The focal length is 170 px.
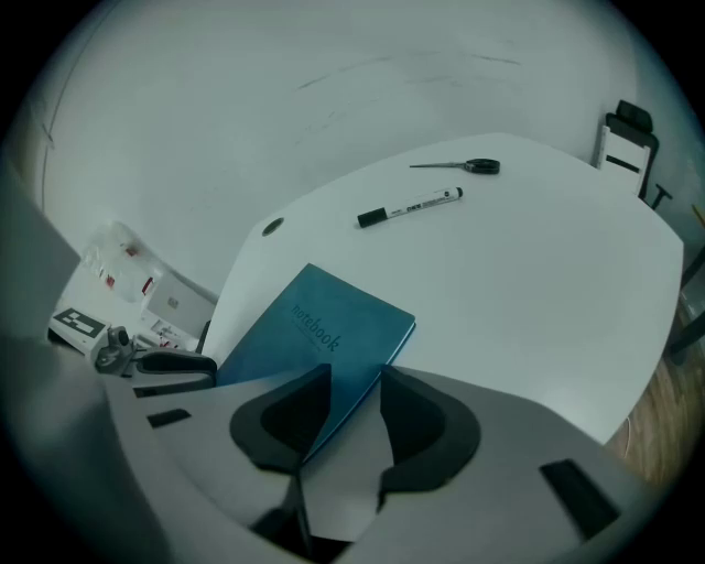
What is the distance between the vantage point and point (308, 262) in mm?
211

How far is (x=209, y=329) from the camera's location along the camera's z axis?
0.235 meters

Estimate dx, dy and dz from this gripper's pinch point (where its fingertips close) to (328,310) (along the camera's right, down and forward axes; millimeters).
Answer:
(-16, -29, 38)

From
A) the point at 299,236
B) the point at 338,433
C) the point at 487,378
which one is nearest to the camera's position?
the point at 487,378

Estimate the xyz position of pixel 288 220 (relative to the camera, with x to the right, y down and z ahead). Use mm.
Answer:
(-156, -146, 364)

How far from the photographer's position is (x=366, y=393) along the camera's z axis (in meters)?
0.109

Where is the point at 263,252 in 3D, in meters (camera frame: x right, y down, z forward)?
(-0.184, -0.061, 0.312)

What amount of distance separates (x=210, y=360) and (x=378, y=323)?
0.207m

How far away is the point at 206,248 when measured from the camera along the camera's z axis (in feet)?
2.238

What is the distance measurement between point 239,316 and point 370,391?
217 mm

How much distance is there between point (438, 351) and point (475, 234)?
0.131 metres

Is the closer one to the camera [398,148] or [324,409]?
[324,409]

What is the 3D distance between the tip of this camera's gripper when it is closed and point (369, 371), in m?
0.022

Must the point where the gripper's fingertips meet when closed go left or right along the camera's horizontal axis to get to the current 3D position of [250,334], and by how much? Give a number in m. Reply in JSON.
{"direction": "left", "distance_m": 0.100}

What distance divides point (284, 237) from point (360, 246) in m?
0.190

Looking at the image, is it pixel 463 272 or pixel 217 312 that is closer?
pixel 463 272

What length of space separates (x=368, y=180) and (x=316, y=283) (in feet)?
0.979

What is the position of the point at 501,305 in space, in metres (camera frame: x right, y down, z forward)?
(0.115, 0.018, 0.105)

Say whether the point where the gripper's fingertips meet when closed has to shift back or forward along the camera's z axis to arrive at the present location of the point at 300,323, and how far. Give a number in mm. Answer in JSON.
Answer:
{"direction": "forward", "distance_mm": 39}

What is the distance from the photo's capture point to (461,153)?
28.6 cm

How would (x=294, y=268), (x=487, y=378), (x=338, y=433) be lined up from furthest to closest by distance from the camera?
1. (x=294, y=268)
2. (x=338, y=433)
3. (x=487, y=378)

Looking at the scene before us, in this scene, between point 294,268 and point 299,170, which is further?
point 299,170

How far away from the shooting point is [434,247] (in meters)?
0.163

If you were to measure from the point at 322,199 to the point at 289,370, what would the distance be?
358 millimetres

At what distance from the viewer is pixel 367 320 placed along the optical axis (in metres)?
0.132

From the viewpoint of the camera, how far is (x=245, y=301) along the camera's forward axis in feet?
0.778

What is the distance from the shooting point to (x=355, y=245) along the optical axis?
0.211m
